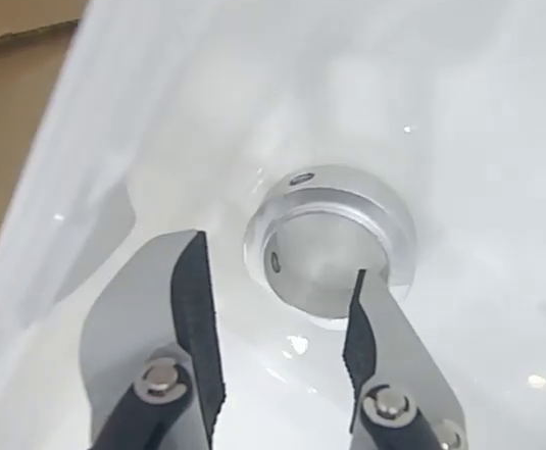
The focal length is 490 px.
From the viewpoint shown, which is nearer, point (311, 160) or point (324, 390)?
point (311, 160)

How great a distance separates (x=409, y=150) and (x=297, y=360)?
0.298ft

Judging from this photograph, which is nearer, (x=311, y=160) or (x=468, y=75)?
(x=468, y=75)

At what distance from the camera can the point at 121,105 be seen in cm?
14.9

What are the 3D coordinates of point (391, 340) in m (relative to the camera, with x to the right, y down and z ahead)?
(0.026, 0.025, 0.106)

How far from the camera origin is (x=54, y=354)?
21.9cm

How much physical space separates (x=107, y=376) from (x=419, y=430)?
0.061 meters

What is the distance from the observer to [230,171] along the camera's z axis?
0.494 feet

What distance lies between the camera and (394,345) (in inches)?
4.12

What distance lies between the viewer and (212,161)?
150 millimetres

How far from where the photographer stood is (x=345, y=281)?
0.480ft

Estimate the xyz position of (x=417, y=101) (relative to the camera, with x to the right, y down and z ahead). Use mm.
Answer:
(37, -31, 128)

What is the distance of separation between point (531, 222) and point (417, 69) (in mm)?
53

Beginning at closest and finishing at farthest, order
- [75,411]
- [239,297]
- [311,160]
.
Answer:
[311,160] → [239,297] → [75,411]

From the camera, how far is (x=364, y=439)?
84mm

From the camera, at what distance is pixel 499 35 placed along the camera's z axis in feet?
0.382

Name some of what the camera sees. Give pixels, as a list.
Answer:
- metal ring (325, 221)

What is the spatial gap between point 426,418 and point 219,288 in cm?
10.0
